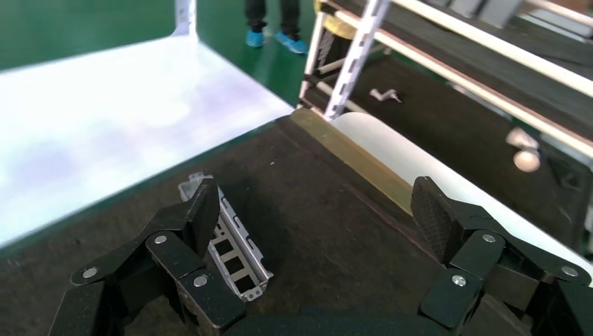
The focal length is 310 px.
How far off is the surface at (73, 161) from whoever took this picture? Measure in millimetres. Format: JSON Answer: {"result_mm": 429}
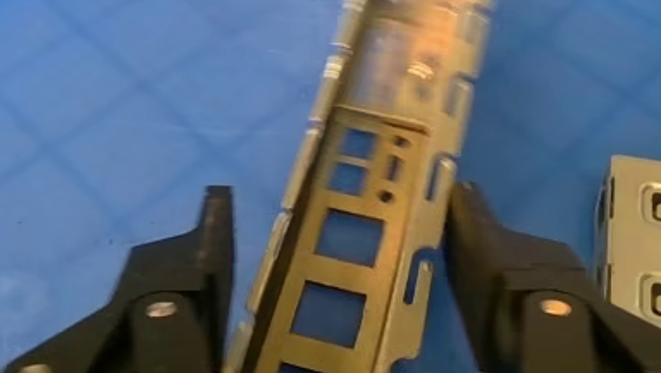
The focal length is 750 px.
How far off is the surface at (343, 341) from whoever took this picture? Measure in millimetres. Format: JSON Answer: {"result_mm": 164}
